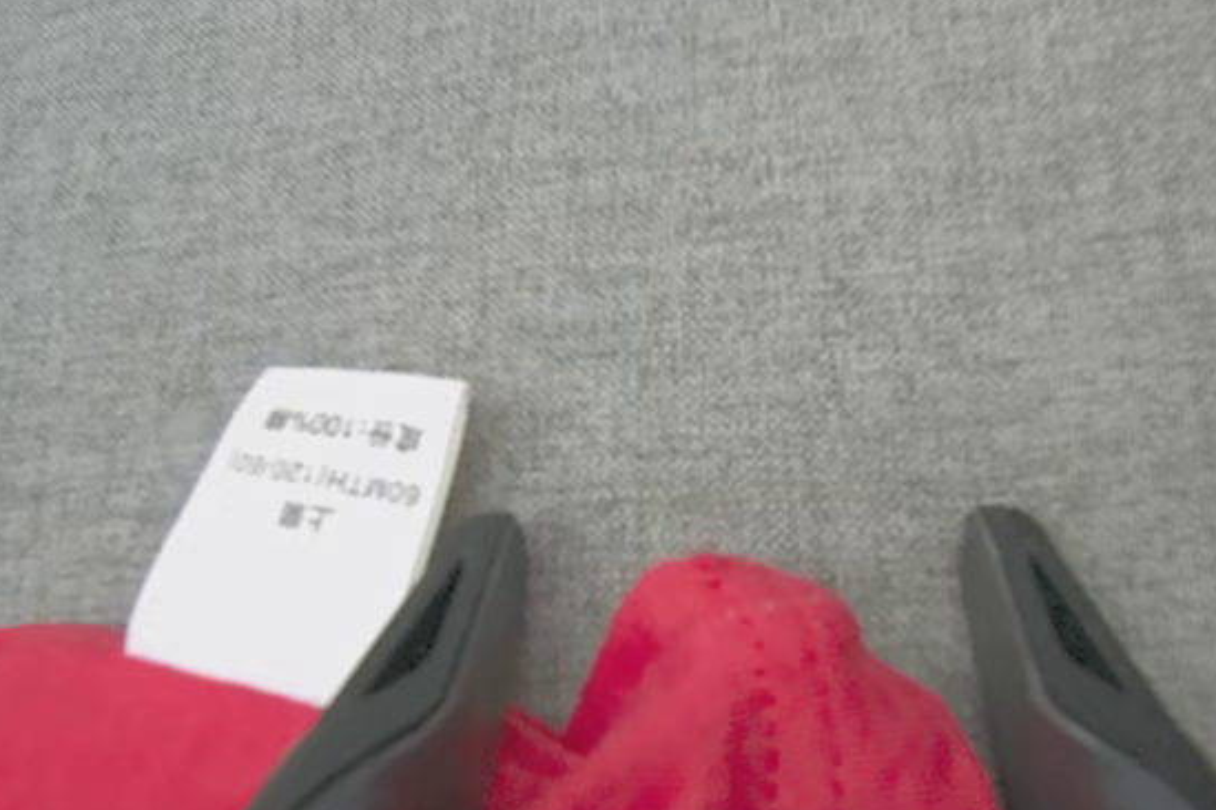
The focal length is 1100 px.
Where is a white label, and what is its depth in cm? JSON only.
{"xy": [300, 538], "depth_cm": 10.1}
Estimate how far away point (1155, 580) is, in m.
0.09
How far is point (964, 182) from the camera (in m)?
0.11
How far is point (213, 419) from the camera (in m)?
0.12
